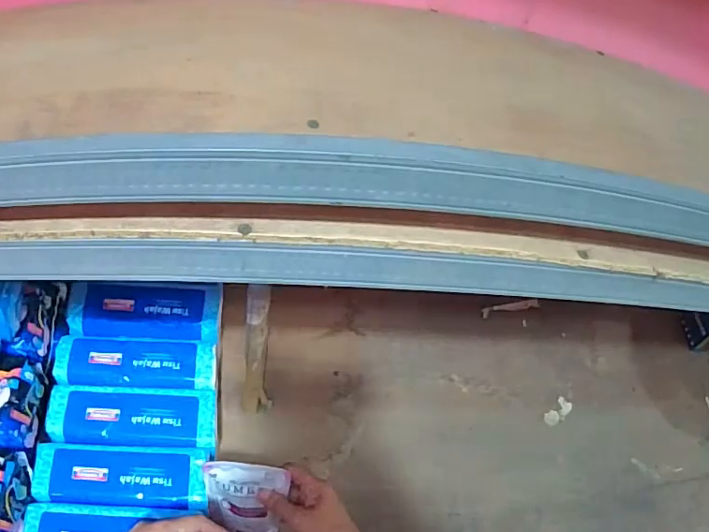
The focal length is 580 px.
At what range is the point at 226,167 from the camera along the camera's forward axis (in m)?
0.260

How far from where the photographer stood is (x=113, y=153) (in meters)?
0.245

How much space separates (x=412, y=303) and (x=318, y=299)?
0.461ft

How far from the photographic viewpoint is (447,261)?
33.3cm

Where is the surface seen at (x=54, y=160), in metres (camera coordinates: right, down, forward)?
(-0.136, -0.053, 0.239)

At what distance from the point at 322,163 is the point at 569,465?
2.156ft

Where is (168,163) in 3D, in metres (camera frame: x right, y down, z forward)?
(-0.083, -0.049, 0.252)

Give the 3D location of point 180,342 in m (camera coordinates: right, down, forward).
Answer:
(-0.200, 0.088, 0.637)

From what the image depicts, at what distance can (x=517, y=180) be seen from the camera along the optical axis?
288 millimetres

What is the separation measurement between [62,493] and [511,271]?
18.71 inches

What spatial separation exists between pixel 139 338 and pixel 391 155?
0.469 m

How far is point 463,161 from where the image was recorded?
0.279 meters

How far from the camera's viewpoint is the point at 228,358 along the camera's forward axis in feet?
2.492

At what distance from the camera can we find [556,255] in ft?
1.129

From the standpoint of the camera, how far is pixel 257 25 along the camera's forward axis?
0.445 metres

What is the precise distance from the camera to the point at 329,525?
1.590 feet
